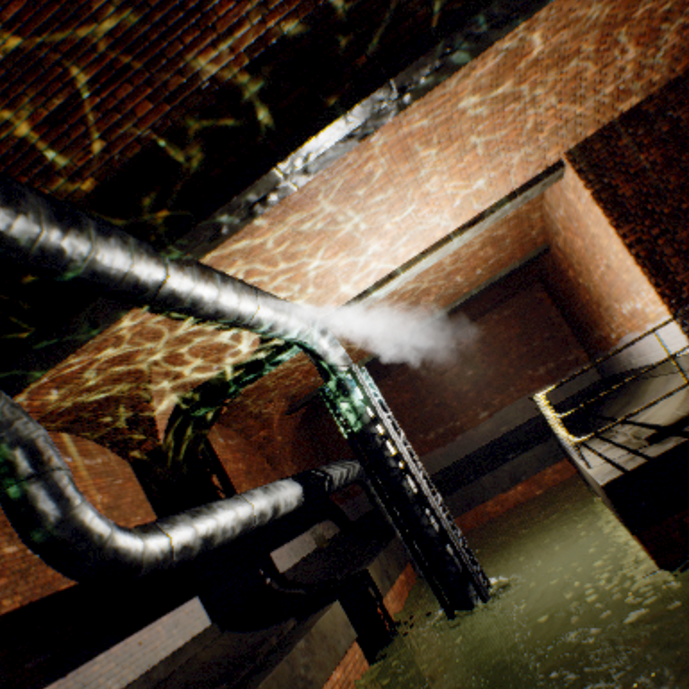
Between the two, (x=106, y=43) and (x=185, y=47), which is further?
(x=185, y=47)

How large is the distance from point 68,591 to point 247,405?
6934mm

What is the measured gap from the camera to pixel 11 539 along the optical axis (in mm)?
7747

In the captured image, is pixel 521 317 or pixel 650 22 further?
pixel 521 317

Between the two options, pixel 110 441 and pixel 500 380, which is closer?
pixel 110 441

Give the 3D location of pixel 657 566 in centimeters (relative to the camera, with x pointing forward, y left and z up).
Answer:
(642, -377, -268)

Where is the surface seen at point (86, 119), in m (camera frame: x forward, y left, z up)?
(4.49, 1.86, 1.61)

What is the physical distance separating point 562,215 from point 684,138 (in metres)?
2.73

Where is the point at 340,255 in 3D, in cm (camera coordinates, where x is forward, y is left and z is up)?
(912, 2, 133)

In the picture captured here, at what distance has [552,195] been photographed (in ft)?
37.3

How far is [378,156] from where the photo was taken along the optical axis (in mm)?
7072

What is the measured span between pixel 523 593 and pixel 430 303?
9.04 meters

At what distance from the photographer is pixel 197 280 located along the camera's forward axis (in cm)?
631

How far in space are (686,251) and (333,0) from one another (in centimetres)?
688

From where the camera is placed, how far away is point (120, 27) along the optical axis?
406 cm

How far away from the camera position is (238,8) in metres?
4.31

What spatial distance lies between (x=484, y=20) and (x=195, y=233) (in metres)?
3.17

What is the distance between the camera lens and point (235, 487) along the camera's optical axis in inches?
531

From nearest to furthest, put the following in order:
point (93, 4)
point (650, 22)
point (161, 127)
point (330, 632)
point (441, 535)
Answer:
point (93, 4) < point (161, 127) < point (650, 22) < point (330, 632) < point (441, 535)

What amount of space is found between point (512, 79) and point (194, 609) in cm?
953

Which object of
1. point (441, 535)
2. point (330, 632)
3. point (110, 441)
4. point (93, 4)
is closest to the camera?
point (93, 4)

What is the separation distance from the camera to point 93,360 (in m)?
7.93

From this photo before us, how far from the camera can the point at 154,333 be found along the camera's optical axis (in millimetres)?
8317
